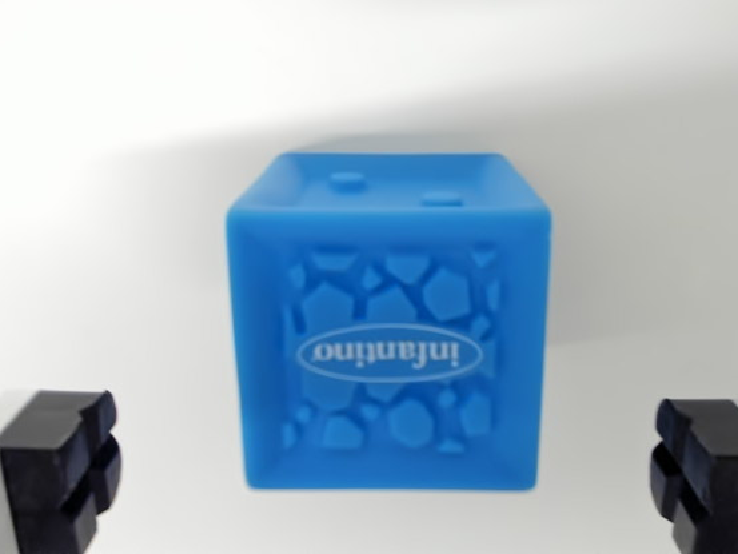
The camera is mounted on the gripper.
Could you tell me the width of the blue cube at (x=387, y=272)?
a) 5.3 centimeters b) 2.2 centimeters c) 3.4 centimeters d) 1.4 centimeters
a

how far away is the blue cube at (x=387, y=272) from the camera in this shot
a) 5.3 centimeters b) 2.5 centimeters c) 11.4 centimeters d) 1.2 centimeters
c

